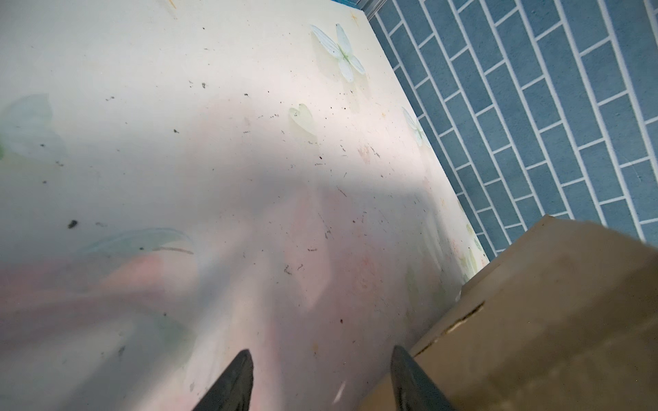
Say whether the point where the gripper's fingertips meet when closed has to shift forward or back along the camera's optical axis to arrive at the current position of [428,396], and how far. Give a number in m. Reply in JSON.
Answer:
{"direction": "back", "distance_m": 0.027}

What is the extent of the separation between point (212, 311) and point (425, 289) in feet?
0.89

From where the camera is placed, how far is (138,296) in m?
0.11

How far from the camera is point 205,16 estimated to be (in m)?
0.19

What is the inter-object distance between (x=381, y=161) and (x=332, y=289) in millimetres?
208

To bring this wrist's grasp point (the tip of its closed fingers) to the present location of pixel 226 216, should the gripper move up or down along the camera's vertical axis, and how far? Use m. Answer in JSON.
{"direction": "up", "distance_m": 0.055}

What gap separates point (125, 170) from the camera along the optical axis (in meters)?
0.12

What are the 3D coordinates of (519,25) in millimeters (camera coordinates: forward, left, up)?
(434, -374, 349)

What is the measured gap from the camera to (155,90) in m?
0.14

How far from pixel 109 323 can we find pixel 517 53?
0.69m

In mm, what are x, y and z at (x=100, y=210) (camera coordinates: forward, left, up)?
(109, 104, 6)

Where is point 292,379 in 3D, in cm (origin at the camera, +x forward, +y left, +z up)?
(14.8, 1.8, -9.3)

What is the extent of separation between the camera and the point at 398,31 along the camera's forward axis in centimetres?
53.1

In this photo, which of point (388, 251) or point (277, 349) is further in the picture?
point (388, 251)

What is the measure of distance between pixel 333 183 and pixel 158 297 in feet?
0.57

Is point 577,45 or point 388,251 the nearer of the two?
point 388,251

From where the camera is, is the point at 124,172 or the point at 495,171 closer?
the point at 124,172

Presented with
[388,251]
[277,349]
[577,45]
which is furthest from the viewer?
[577,45]

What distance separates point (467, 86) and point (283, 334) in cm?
61.6

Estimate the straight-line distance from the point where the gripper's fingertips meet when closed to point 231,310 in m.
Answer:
0.07

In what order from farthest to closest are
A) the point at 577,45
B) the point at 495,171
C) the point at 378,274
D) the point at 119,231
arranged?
the point at 495,171 > the point at 577,45 > the point at 378,274 > the point at 119,231

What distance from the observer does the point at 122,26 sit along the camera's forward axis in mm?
142

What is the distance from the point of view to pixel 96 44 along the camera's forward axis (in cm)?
12.9

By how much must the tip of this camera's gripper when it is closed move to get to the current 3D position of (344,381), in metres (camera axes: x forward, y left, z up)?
(0.082, -0.020, -0.061)

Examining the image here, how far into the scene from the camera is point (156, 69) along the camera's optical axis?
14.8cm

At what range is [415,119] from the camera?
514mm

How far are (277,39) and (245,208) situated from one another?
0.20 m
